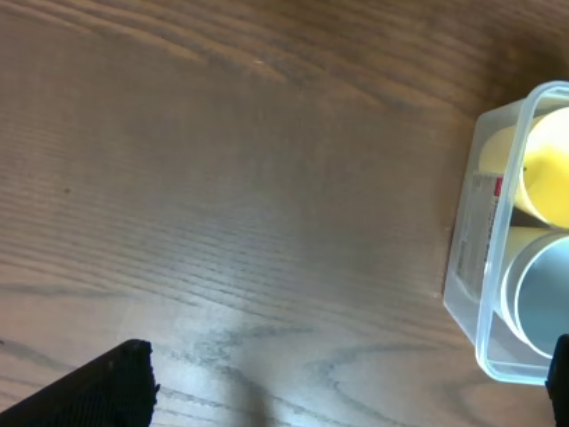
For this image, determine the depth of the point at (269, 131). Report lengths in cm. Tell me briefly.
34.3 centimetres.

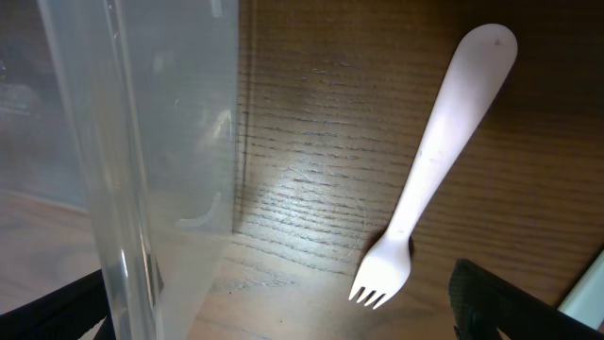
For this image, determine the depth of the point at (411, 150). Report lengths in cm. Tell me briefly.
14.2 centimetres.

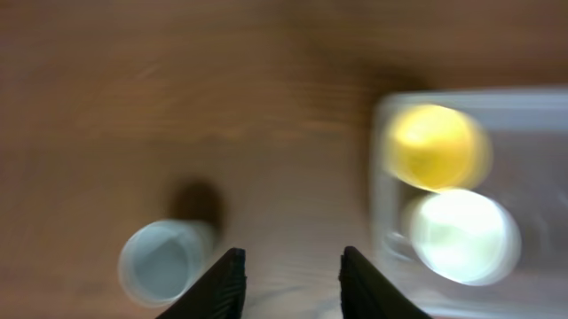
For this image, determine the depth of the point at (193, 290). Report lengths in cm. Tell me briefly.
6.7 centimetres.

